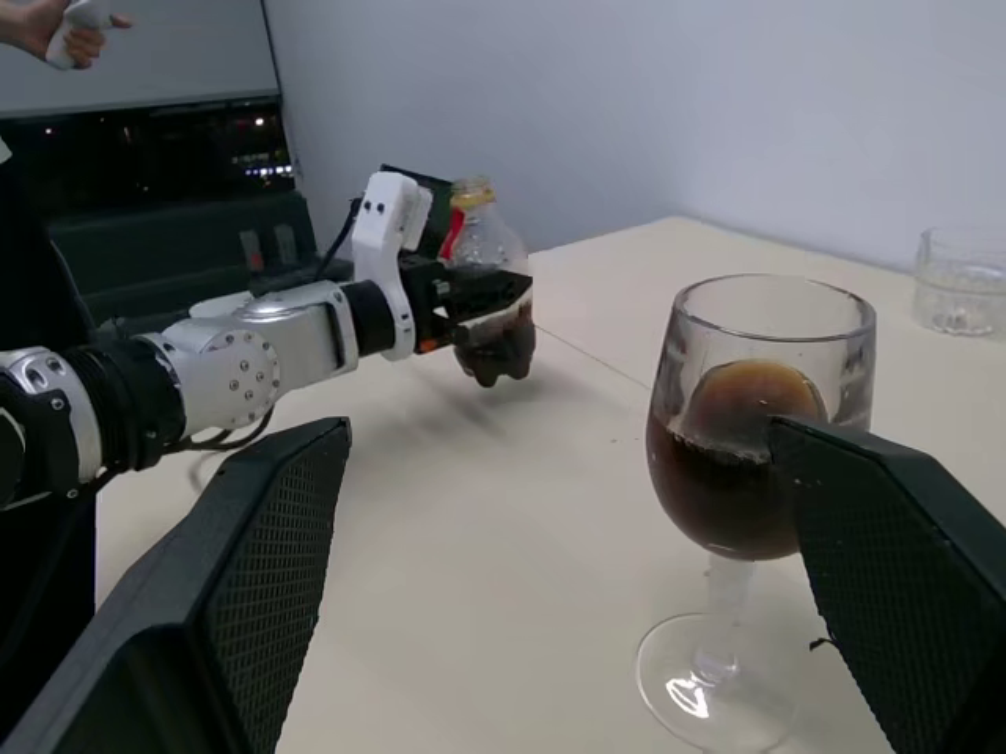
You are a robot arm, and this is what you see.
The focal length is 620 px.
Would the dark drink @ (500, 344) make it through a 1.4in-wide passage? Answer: No
